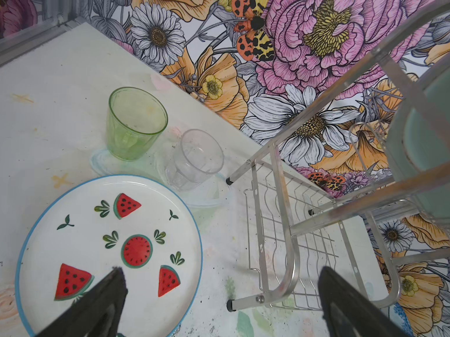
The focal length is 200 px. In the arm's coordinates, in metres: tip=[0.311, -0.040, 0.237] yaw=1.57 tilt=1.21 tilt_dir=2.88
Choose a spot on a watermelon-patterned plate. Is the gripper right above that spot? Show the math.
Watermelon-patterned plate: pixel (120, 221)
Spot straight below the gripper: (116, 314)
Error right in the image: about -0.029 m (measured in the arm's xy plane; from this camera angle, the point appears right of the landing spot)
Error up in the image: about 0.097 m
Image right, in the arm's axes = (cos(yaw), sin(yaw)) = (cos(1.57), sin(1.57)) = (0.001, 1.000)
Image up, in the arm's axes = (-sin(yaw), cos(yaw)) = (-1.000, 0.001)
Move = error right * image right + error up * image up = -0.029 * (0.001, 1.000) + 0.097 * (-1.000, 0.001) = (-0.097, -0.029) m
Goal = tip + move = (0.311, -0.040) + (-0.097, -0.029) = (0.214, -0.069) m
Distance to move = sqrt((-0.097)^2 + (-0.029)^2) = 0.101 m
Lined up (within 0.02 m)? 0.101 >= 0.02, so no
